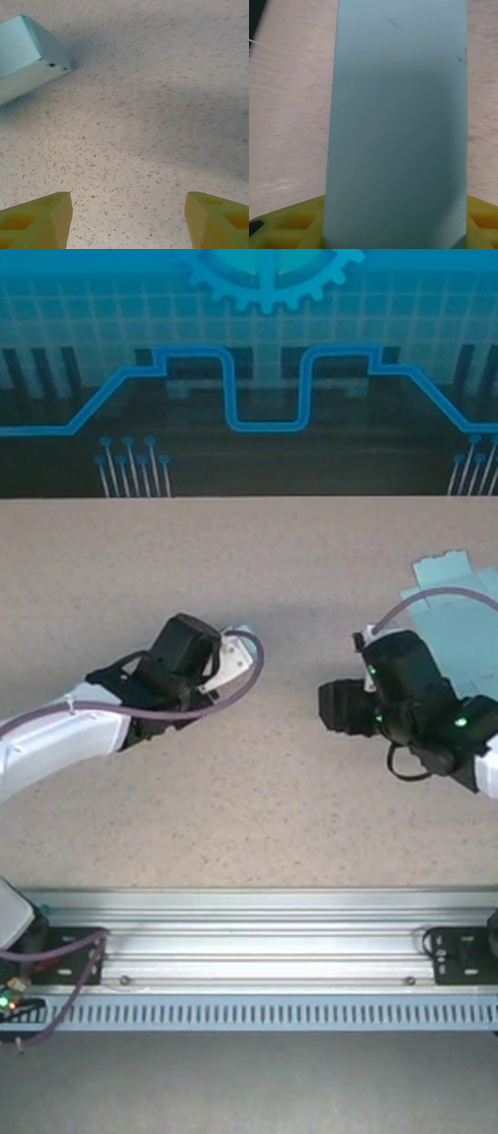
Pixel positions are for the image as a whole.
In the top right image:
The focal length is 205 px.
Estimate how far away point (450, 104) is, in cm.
5.9
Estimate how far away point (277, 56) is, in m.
0.339
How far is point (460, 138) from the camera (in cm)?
5.8
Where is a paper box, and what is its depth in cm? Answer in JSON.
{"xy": [395, 120], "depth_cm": 5.9}
